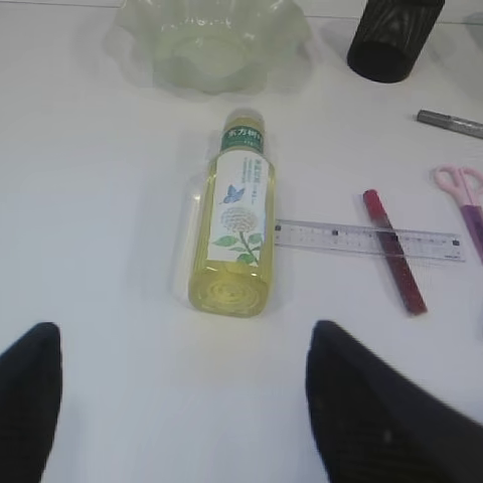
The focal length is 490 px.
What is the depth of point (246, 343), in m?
0.386
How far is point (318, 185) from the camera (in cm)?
49.6
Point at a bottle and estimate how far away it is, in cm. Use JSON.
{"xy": [231, 274], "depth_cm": 35.3}
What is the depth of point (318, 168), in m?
0.511
